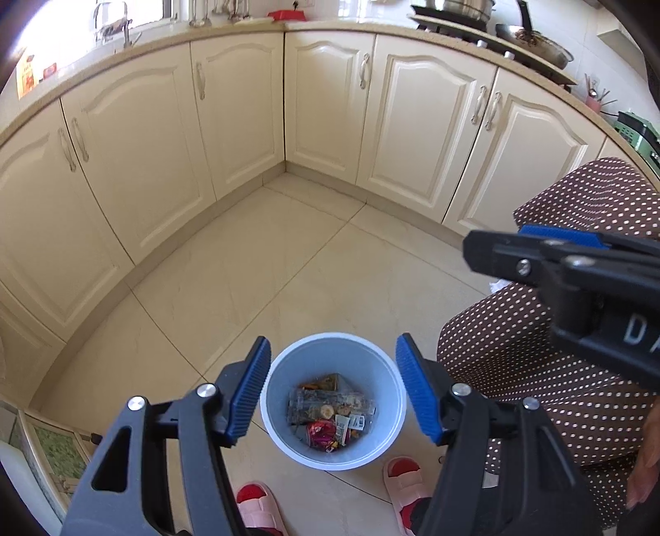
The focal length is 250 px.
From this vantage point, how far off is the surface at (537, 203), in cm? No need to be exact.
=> 34 centimetres.
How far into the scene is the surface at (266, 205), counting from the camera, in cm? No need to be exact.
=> 105 centimetres.
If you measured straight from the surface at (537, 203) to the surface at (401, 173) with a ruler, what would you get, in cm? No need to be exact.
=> 62 centimetres.
